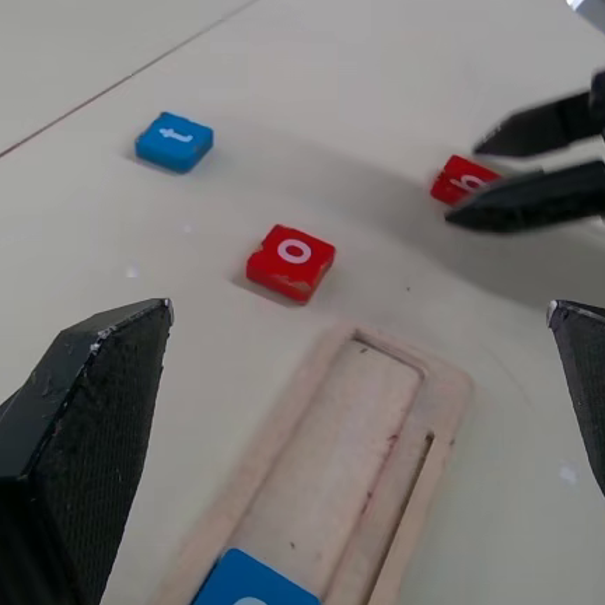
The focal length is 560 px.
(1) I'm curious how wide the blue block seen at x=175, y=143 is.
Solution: 31 mm.
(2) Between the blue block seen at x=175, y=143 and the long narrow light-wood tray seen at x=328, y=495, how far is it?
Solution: 188 mm.
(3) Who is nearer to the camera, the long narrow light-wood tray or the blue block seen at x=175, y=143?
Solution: The long narrow light-wood tray.
